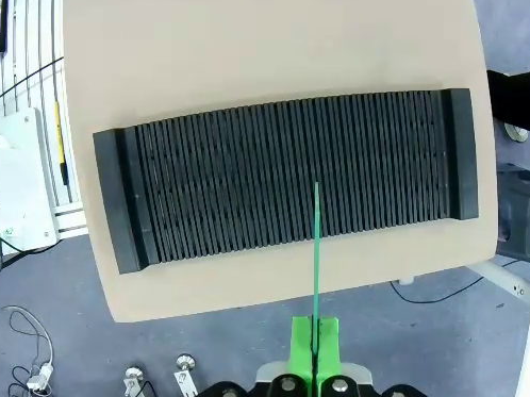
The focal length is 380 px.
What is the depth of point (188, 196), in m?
0.455
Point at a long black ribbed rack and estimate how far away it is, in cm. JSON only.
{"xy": [212, 183], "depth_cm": 45.6}
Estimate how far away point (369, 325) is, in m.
1.606
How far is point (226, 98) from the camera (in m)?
0.456
